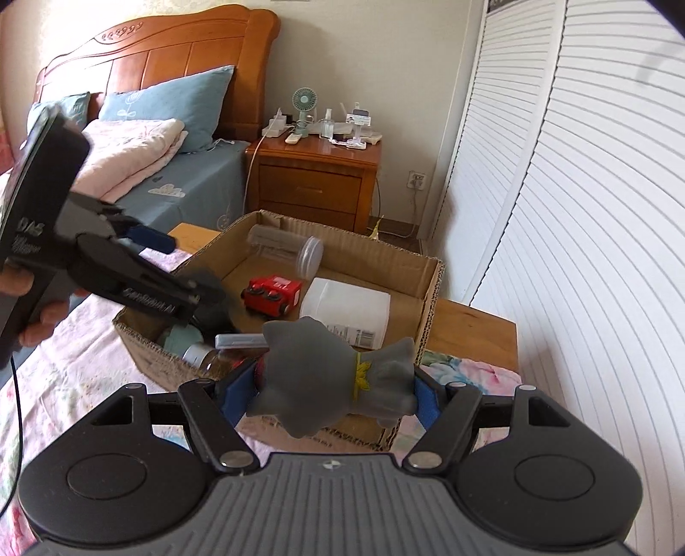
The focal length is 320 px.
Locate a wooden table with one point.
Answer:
[471,329]

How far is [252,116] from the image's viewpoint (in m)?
1.120

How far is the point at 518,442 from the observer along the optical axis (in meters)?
0.057

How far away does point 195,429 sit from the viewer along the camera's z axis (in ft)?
0.215

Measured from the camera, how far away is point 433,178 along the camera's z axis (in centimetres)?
137.9

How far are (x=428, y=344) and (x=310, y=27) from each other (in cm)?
136.1

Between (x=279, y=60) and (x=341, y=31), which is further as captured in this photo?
(x=279, y=60)

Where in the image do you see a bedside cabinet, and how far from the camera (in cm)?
[312, 179], 107.8 cm

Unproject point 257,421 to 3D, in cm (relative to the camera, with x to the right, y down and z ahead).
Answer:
(-5.5, 9.4, 21.7)

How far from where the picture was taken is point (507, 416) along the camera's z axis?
0.267ft

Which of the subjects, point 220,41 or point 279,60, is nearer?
point 220,41

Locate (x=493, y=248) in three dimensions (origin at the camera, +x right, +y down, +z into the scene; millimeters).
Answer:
(378, -106, 682)

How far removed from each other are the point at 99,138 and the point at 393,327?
121.6 centimetres

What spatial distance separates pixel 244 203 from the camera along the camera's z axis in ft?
3.804

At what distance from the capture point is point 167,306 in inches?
6.85

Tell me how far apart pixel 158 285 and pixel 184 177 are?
85.8cm

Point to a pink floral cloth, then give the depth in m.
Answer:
(86, 363), 0.276 m

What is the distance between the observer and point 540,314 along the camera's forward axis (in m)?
0.450

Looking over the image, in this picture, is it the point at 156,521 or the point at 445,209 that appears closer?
the point at 156,521

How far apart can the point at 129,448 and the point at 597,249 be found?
489mm

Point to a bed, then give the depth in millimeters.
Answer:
[171, 179], 850 millimeters

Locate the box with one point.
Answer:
(432, 282)
